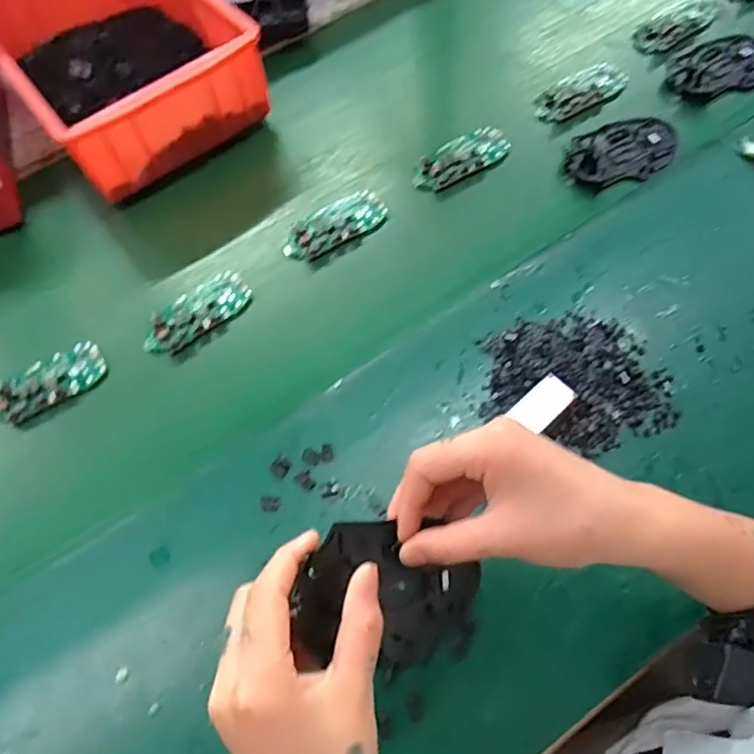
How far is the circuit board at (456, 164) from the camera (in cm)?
58.3
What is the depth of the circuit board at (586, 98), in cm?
60.9
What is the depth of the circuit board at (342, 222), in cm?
55.9
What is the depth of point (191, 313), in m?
0.52
